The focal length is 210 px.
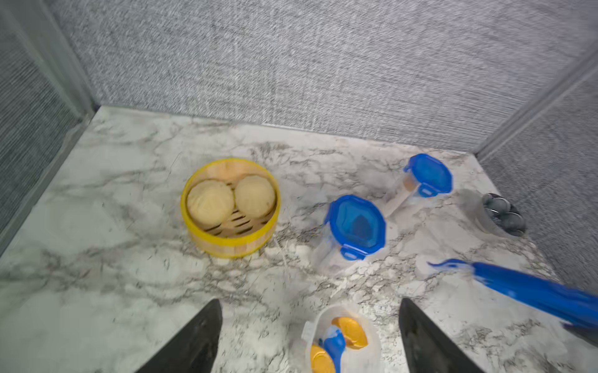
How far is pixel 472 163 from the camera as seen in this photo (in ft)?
2.336

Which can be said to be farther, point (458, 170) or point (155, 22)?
point (458, 170)

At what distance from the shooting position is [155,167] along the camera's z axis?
408 millimetres

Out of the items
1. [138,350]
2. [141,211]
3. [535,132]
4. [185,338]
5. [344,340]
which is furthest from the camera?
[535,132]

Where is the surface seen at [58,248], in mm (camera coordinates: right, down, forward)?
(-359, 79, 302)

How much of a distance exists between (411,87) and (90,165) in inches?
28.60

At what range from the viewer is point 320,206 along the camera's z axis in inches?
18.04

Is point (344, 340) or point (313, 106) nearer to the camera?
point (344, 340)

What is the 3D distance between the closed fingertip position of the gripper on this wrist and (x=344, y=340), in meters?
0.158

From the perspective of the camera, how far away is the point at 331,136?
58.9 cm

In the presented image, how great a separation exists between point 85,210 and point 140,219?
0.265ft

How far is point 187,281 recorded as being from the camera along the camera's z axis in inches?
12.62

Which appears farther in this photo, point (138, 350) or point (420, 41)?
point (420, 41)

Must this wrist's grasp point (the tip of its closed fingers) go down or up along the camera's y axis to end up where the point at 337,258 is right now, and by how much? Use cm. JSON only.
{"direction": "down", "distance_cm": 4.1}

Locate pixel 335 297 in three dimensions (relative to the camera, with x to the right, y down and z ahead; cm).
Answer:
(5.1, 17.5, 36.5)

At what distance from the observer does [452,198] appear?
0.585 m

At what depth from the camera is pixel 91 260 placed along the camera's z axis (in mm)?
305

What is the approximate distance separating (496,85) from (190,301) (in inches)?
33.80

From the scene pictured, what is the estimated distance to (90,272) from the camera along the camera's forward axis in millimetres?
297

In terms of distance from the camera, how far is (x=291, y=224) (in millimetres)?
416

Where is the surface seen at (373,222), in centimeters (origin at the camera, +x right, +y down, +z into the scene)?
(9.6, 4.3, 29.6)

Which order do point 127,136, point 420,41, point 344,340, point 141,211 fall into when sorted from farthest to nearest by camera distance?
point 420,41, point 127,136, point 141,211, point 344,340

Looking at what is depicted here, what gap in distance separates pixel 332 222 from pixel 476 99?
2.069ft

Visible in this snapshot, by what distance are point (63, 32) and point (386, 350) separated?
81.0cm

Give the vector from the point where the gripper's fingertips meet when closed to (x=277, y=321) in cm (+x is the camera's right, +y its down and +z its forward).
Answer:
(-4.3, 14.1, 22.7)

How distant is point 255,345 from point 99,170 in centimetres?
39.4

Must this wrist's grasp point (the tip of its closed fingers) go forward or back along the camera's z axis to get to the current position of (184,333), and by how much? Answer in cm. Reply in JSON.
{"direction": "back", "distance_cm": 2.0}
